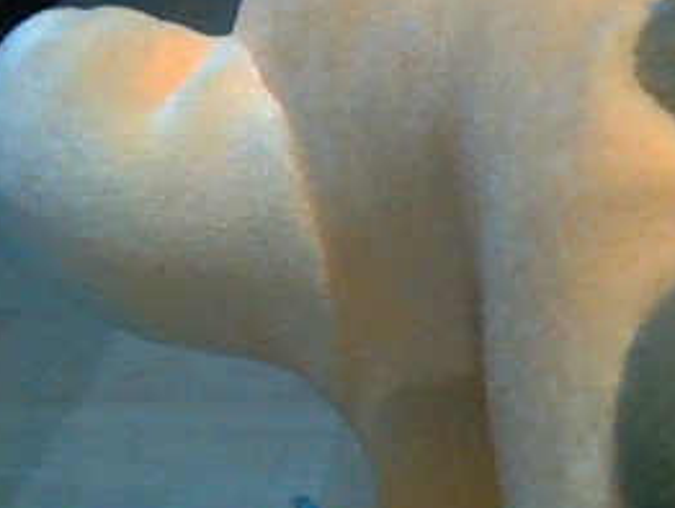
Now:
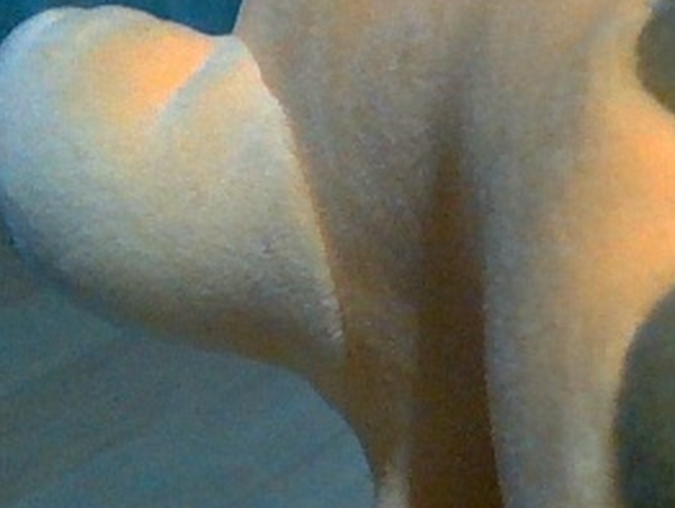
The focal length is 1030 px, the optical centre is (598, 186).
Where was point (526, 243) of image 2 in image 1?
moved
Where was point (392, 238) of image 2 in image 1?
moved
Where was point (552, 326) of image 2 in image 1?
moved
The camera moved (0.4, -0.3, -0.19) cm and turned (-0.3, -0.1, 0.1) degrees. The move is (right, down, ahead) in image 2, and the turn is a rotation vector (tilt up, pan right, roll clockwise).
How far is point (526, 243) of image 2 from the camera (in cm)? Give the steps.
Same point in image 1: it moved, so can't triangulate
Depth ~ 6.7 cm
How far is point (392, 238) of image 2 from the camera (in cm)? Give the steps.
Same point in image 1: it moved, so can't triangulate
Depth ~ 10.3 cm
